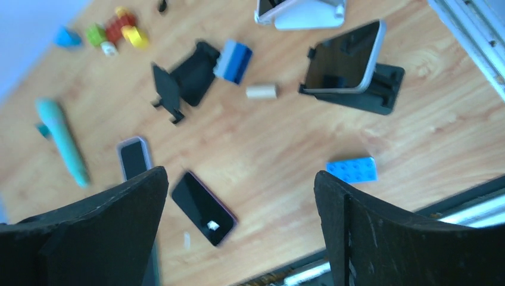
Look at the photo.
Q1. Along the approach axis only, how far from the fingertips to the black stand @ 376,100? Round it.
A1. About 8 inches

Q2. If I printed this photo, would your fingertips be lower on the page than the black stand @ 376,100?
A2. Yes

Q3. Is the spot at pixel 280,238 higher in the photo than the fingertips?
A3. No

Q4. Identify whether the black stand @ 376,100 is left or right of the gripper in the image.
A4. Right

